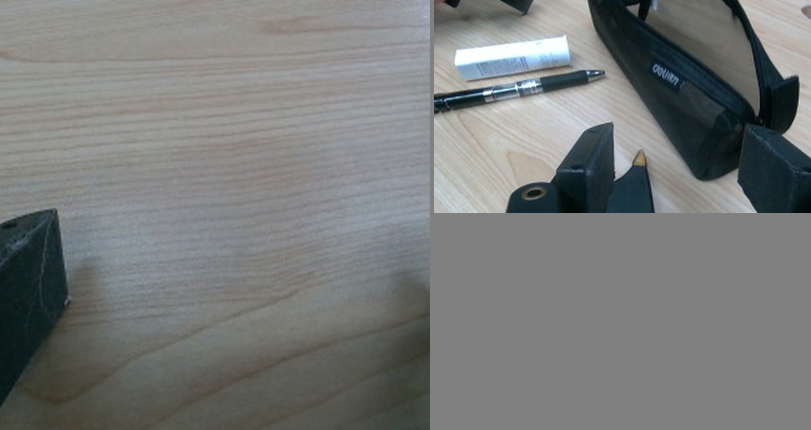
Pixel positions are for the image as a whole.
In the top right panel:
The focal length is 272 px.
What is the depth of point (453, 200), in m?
0.165
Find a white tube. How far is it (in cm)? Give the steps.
Position in the image: (514, 58)
Edge pixels: (456, 66), (570, 51)
Size in the image = √((570 − 456)² + (66 − 51)²) = 115 px
Physical size ≈ 8.9 cm
Distance from the camera = focal length × physical size / size in the image = 272 × 8.9 / 115 = 21.1 cm
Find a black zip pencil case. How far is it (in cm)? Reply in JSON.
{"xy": [699, 88], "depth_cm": 15.0}
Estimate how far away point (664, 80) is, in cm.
15.7
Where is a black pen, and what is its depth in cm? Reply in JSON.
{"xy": [504, 91], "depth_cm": 21.3}
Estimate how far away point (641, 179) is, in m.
0.170
